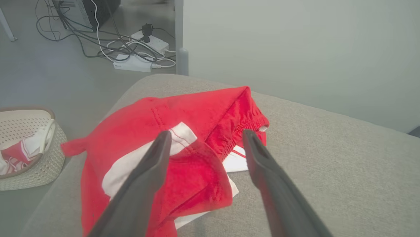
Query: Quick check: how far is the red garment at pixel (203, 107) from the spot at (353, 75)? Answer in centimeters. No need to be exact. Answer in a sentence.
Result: Between the red garment at pixel (203, 107) and the spot at (353, 75), the distance is 60 centimeters.
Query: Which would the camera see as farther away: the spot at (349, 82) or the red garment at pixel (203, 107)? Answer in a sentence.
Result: Measured from the camera, the farther of the spot at (349, 82) and the red garment at pixel (203, 107) is the spot at (349, 82).
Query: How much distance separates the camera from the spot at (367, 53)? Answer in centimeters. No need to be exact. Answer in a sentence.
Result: The distance between the lens and the spot at (367, 53) is 51 centimeters.
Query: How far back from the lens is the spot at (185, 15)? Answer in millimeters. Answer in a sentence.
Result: Measured from the camera, the spot at (185, 15) is 580 millimeters away.
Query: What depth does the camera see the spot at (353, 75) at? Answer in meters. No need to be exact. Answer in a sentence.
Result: Looking through the camera, the spot at (353, 75) is about 0.57 meters away.
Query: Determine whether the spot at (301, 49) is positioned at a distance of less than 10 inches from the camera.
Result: no
